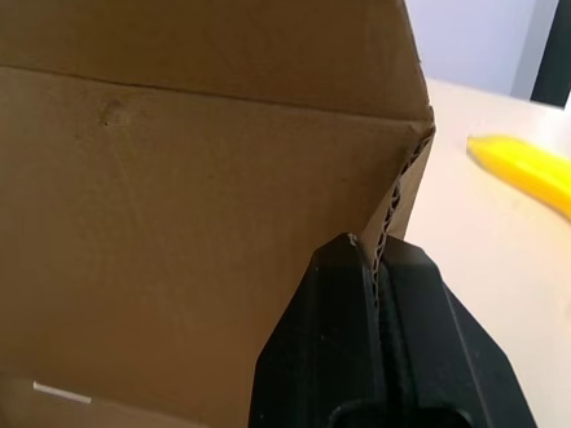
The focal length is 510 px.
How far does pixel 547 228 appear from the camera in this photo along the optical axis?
36.0 centimetres

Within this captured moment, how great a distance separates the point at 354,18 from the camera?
2.66 inches

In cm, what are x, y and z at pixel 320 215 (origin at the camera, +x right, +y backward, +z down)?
(0.7, -10.6, 0.0)

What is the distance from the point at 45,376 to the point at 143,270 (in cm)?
11.0

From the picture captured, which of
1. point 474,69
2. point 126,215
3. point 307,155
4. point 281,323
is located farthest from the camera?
point 474,69

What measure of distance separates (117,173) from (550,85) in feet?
2.239

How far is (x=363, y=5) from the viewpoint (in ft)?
0.213

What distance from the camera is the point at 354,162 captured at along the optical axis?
94mm

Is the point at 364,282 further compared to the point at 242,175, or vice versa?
the point at 242,175

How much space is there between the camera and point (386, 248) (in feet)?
0.273

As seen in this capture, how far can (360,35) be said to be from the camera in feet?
0.230

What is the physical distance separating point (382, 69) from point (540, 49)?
2.259ft

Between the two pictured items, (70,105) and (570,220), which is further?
(570,220)

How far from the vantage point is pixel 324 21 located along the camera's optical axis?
0.069 meters

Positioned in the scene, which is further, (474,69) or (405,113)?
(474,69)

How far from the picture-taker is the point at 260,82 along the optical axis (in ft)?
0.279

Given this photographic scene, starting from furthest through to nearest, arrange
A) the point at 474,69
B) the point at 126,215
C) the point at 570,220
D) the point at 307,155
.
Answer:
the point at 474,69 → the point at 570,220 → the point at 126,215 → the point at 307,155

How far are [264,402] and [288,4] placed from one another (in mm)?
51

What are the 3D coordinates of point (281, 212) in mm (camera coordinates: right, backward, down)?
(-1, -109, 0)

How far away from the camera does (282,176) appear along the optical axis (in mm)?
101

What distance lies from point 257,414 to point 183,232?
0.216 feet

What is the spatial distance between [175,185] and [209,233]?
0.58 inches

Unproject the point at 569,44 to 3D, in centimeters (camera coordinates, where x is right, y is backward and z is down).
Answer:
(35.7, -60.8, -21.4)
